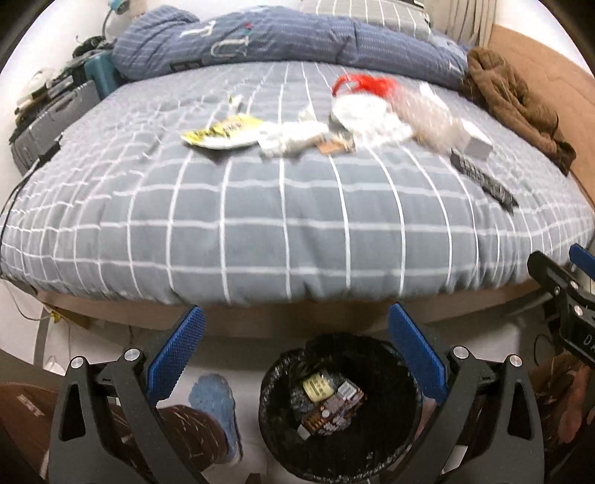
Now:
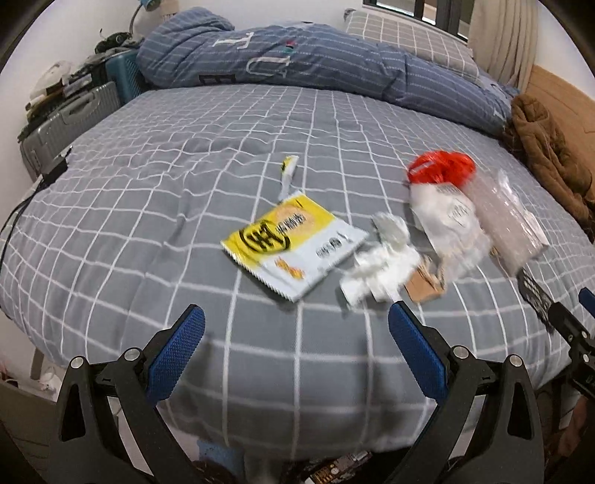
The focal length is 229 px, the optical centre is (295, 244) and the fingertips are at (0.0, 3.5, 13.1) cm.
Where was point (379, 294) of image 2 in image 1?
[290, 148]
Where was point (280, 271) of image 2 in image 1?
[217, 140]
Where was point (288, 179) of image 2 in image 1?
[234, 109]
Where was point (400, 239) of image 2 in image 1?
[307, 116]
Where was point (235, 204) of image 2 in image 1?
[194, 125]
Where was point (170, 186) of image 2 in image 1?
[148, 128]
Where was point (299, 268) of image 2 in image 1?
[232, 141]
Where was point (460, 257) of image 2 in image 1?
[375, 135]
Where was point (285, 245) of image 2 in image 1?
[225, 135]
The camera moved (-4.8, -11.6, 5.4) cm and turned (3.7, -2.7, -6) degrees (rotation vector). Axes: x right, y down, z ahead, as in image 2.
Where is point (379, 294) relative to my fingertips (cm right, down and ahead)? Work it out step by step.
Match in image 1: (290, 148)
Lens distortion: too large to triangulate
Depth by eye ~ 14.9 cm
Right of the camera ~ 5.8 cm
Down from the camera ~ 3.4 cm
Offset = (right, down, depth) - fingertips = (5.8, 3.4, 14.9) - (0.0, 3.5, 13.1) = (5.8, -0.1, 1.8) cm
Is that point where the fingertips would close? no
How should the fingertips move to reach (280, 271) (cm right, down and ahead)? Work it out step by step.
Match in image 1: (217, 140)
Lens distortion: too large to triangulate
Depth by eye ~ 16.0 cm
Right of the camera = (x - centre x) * depth / focal length = (280 - 295) * 16.0 / 229 = -1.0 cm
Down from the camera = (y - centre y) * depth / focal length = (271 - 244) * 16.0 / 229 = 1.9 cm
Offset = (right, down, depth) - fingertips = (-1.0, 1.9, 16.0) - (0.0, 3.5, 13.1) = (-1.0, -1.6, 2.9) cm
Is that point where the fingertips would close? no
